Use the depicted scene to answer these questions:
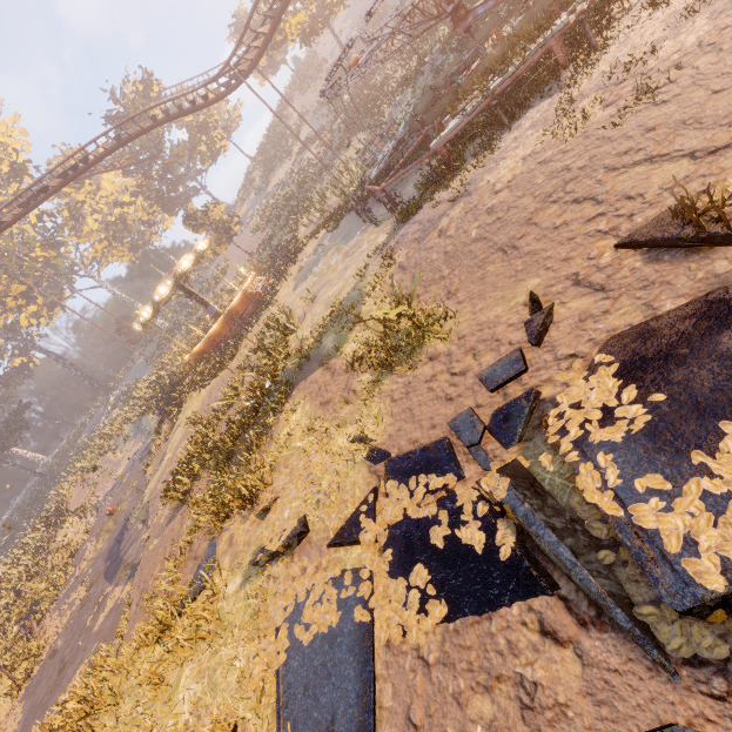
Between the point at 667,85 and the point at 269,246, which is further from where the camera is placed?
the point at 269,246

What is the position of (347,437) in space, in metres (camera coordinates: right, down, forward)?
(-0.32, 1.24, 6.50)

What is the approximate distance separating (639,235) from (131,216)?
70.5 metres

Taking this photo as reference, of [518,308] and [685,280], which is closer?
[685,280]

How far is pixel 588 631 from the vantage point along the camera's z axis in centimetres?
265

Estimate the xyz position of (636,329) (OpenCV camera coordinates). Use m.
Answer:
(2.67, -0.36, 3.72)

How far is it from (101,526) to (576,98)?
91.9 ft

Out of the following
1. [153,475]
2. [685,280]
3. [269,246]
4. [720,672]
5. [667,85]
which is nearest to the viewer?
[720,672]

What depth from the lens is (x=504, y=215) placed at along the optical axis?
674 centimetres

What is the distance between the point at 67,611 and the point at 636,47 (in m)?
24.8

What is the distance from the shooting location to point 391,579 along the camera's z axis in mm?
4009

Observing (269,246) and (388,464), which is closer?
(388,464)

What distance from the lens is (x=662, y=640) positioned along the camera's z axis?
7.64ft

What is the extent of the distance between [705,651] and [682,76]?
6855 mm

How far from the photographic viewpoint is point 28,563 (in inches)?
975

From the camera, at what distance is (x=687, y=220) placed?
3.87 meters

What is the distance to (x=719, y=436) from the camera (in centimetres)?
257

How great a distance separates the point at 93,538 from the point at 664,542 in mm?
27036

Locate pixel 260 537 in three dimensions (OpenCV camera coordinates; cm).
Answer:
(-175, 285, 623)

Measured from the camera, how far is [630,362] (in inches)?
138

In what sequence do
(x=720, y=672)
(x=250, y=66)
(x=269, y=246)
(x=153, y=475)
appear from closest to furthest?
(x=720, y=672), (x=153, y=475), (x=250, y=66), (x=269, y=246)

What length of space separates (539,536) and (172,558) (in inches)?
347

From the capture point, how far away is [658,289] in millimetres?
3843
